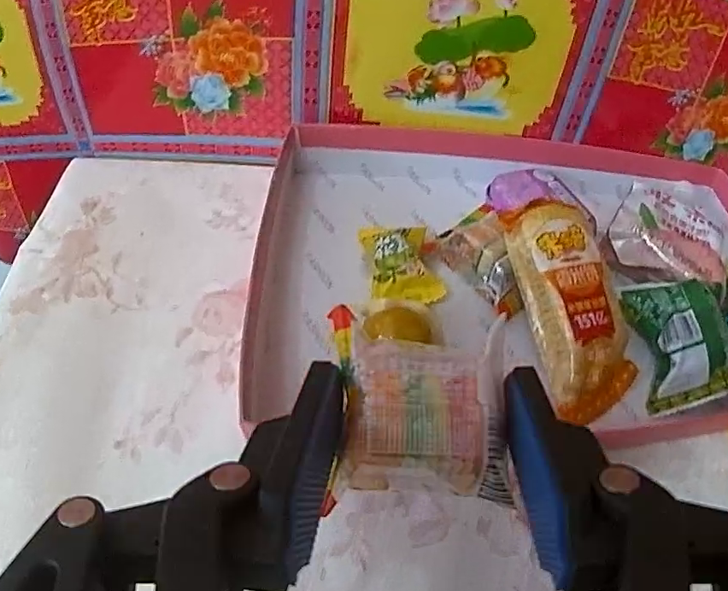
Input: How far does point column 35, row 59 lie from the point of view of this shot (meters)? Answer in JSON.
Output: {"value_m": 0.236}
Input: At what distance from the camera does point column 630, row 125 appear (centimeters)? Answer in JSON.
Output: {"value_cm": 26.5}
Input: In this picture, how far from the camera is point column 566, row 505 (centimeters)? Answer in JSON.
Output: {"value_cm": 7.4}
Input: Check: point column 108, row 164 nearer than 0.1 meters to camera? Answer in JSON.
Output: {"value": false}
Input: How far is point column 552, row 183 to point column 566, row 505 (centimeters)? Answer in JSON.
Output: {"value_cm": 23.4}
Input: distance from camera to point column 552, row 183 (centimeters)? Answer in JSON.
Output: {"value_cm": 27.4}
